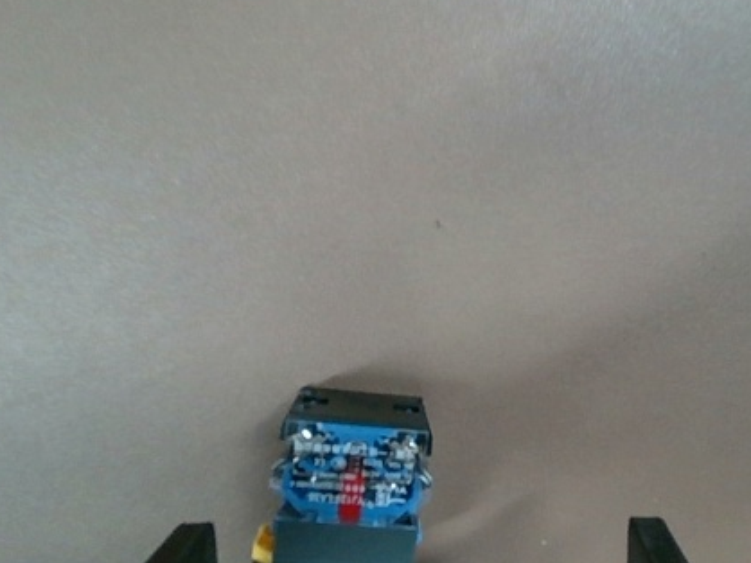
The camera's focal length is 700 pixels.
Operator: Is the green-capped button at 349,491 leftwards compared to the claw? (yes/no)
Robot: Yes
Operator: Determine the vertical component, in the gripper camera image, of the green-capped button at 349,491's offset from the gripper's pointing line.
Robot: Roughly 0.011 m up.
